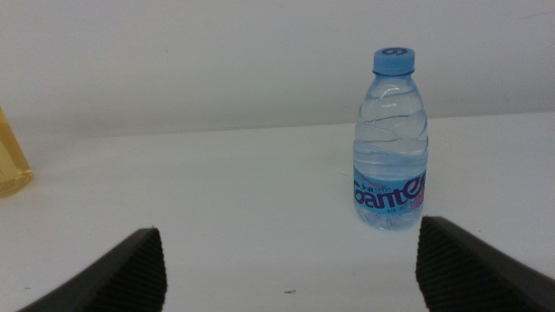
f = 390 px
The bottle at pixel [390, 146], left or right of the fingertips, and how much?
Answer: right: 3.5 in
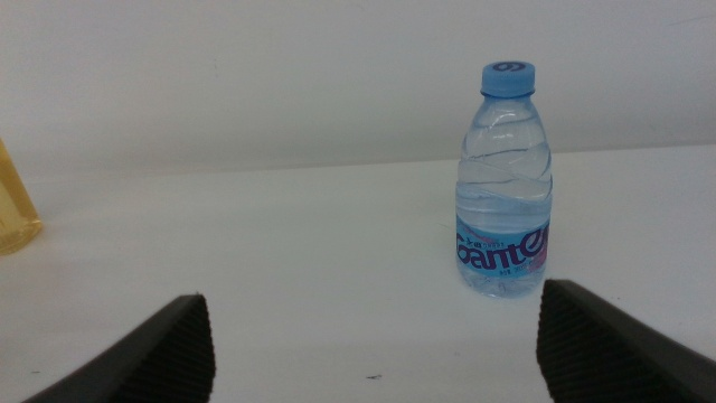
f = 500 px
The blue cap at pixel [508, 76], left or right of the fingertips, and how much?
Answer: right: 3.3 in
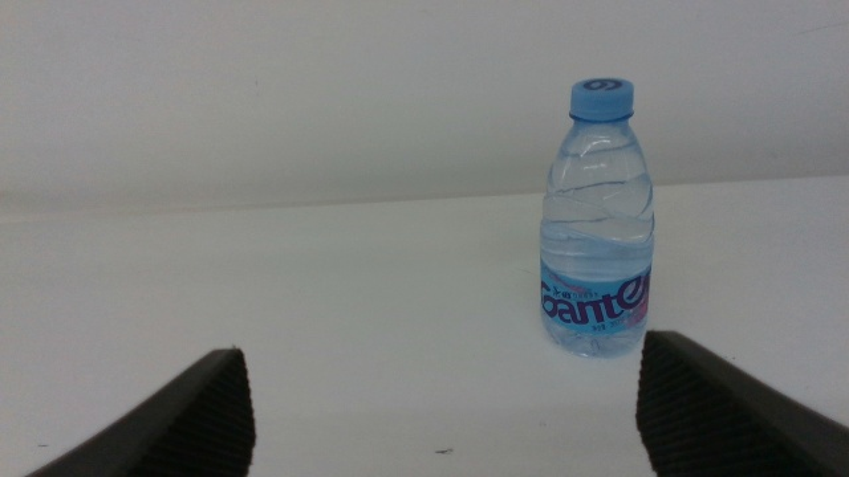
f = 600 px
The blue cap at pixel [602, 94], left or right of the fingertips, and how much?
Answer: right: 3.3 in
